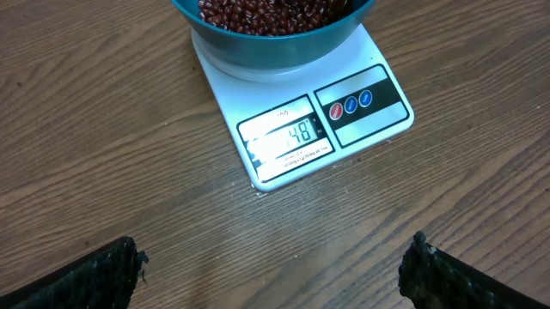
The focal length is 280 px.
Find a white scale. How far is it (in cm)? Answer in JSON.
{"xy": [308, 112], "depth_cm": 23.9}
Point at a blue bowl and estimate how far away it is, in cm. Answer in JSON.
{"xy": [287, 51], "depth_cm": 17.9}
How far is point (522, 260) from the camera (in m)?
0.22
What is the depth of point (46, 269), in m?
0.23
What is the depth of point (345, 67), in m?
0.25
